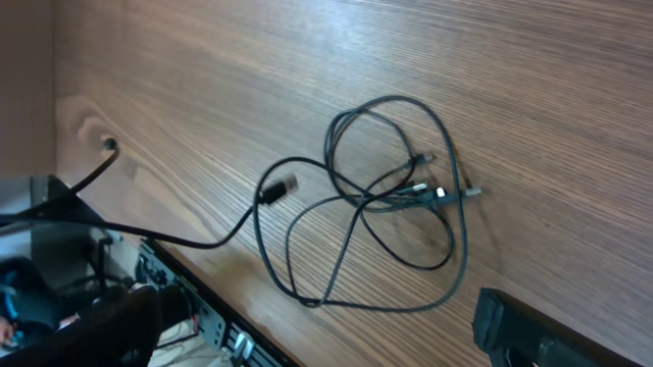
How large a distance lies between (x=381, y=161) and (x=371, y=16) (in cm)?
14.4

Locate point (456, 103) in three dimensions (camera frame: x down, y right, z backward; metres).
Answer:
(-0.071, 0.120, -0.297)

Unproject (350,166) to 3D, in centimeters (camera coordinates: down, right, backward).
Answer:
(-1.8, 3.0, -36.5)

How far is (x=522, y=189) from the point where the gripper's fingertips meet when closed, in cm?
25.4

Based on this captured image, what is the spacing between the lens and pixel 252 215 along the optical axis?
18.11 inches

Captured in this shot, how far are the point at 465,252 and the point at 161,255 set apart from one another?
49.7 centimetres

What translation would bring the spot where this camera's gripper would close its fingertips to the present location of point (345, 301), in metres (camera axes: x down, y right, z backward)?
(0.108, 0.027, -0.305)

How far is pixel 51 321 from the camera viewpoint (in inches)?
83.90

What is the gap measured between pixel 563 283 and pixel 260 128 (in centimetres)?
35.5

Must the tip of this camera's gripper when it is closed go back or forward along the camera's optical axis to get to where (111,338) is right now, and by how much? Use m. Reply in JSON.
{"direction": "back", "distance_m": 0.022}

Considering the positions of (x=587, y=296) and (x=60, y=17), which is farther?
(x=60, y=17)

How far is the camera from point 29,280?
2.028 meters

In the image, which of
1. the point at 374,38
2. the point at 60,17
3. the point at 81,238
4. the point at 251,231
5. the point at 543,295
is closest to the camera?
the point at 543,295

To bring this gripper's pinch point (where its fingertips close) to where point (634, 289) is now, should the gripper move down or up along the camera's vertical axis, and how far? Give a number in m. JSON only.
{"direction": "down", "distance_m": 0.047}

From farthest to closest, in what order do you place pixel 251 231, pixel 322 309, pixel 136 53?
1. pixel 136 53
2. pixel 251 231
3. pixel 322 309

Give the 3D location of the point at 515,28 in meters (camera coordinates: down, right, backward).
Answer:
(-0.125, 0.155, -0.264)

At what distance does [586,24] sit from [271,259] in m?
0.405

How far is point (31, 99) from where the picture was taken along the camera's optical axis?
702mm

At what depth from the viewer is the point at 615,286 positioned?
25.7 centimetres

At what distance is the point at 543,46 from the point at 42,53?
888 mm

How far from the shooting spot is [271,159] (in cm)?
42.4

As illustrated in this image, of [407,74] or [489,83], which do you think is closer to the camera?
[489,83]

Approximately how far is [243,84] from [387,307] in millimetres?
325

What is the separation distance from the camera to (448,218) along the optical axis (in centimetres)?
31.7

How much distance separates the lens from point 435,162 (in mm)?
316

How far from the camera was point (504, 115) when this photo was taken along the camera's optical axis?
10.95 inches

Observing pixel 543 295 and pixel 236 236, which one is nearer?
pixel 543 295
